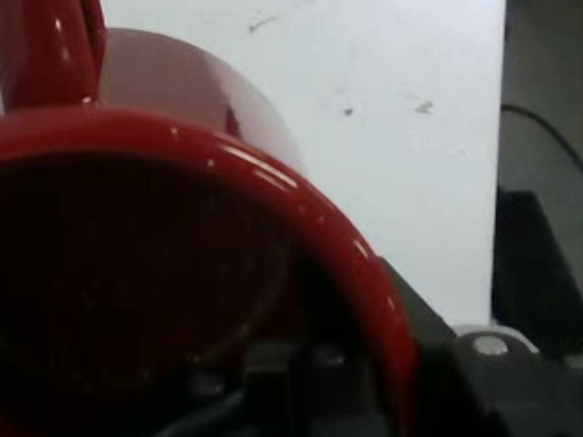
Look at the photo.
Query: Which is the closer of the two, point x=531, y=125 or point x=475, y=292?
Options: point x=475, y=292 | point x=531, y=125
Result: point x=475, y=292
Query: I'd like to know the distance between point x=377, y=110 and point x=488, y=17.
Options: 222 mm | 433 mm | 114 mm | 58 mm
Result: 114 mm
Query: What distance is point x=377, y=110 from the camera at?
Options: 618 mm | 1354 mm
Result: 618 mm
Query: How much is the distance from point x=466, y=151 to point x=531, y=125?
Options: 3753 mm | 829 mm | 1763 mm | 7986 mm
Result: 829 mm
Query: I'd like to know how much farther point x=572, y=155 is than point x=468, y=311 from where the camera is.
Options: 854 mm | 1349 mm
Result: 854 mm
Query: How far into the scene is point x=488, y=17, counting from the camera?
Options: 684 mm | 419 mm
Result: 684 mm
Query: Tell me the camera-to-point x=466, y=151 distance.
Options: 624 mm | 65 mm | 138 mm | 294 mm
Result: 624 mm
